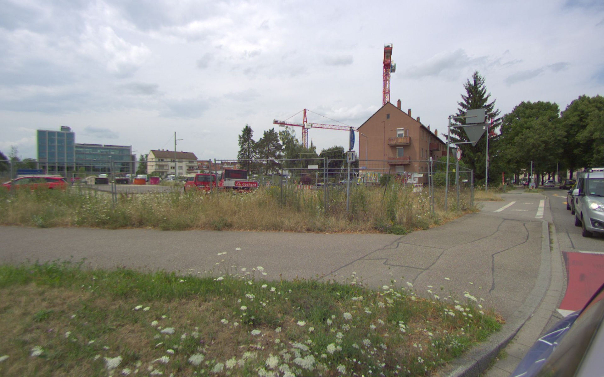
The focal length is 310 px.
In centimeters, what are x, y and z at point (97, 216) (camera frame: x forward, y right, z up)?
(882, -566, -87)

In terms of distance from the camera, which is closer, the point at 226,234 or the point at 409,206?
the point at 226,234

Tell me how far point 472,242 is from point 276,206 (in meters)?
5.27

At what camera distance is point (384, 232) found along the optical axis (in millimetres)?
8163

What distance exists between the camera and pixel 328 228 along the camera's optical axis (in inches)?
329

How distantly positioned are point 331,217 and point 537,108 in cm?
7480

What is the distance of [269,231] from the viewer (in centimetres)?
820

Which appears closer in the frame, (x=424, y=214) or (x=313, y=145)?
(x=424, y=214)

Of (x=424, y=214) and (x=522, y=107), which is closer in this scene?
(x=424, y=214)

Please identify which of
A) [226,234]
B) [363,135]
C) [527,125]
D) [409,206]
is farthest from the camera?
[527,125]

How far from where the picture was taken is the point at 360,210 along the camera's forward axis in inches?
348

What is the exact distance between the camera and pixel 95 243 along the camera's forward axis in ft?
22.2

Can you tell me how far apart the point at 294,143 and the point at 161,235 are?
64.6m

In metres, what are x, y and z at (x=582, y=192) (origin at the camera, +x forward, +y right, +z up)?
(9.19, 8.36, -0.22)

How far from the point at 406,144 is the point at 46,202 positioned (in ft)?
146

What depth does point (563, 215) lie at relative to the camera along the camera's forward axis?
13.6m

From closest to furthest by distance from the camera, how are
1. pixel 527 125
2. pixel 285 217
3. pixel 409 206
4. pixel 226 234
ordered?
pixel 226 234 → pixel 285 217 → pixel 409 206 → pixel 527 125

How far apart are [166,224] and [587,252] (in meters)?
9.83

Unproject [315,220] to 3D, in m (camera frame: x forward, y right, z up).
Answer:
(8.66, 0.48, -0.95)

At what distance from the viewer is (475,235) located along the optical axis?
7916 mm

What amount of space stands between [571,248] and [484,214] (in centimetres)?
521

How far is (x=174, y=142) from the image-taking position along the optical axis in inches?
2118

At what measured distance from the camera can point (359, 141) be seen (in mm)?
50151
